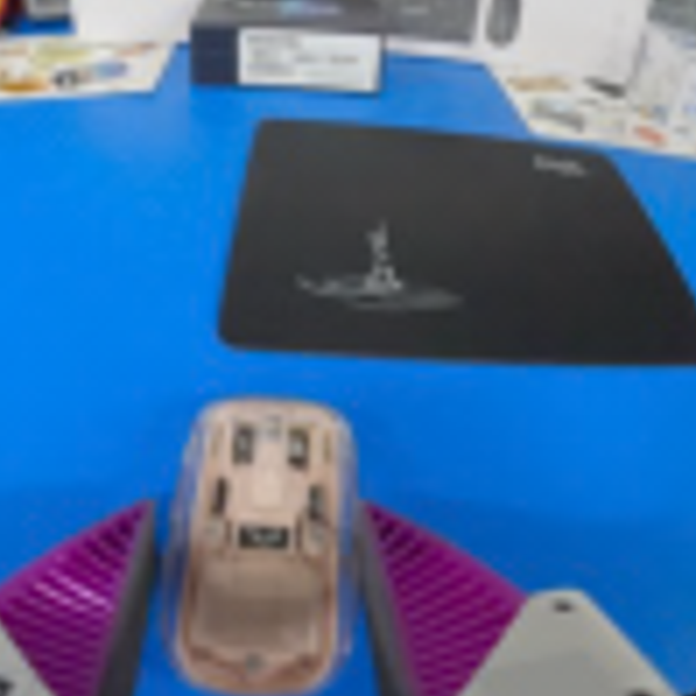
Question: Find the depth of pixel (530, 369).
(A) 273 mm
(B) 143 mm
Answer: A

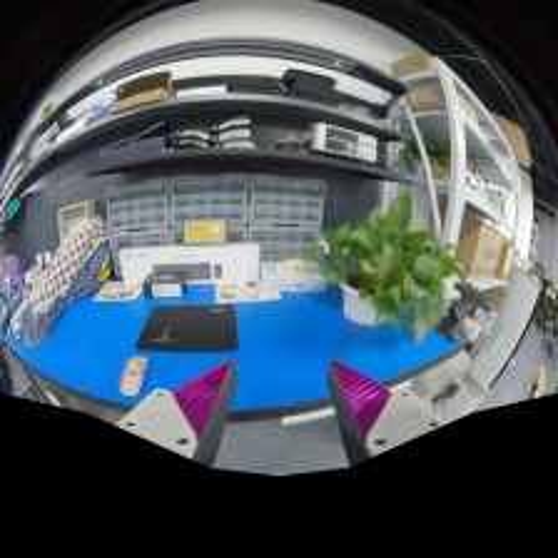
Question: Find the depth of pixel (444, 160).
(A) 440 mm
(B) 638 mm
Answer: B

